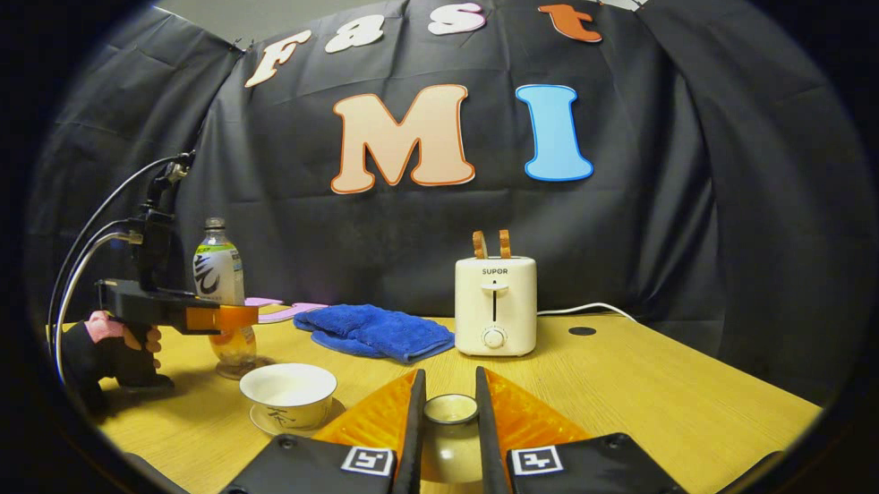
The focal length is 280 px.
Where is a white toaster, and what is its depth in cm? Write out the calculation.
Location: (495, 283)
Edge pixels: (455, 306), (536, 306)
Size in the image = 536 - 455 = 81 px
Physical size ≈ 12.5 cm
Distance from the camera = focal length · physical size / size in the image = 280 · 12.5 / 81 = 43.2 cm
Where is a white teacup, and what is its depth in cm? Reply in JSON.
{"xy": [288, 387], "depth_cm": 20.1}
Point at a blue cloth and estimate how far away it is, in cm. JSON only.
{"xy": [360, 329], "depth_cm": 48.7}
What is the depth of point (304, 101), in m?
0.753
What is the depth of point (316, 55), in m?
0.757
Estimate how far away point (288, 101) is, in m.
0.768
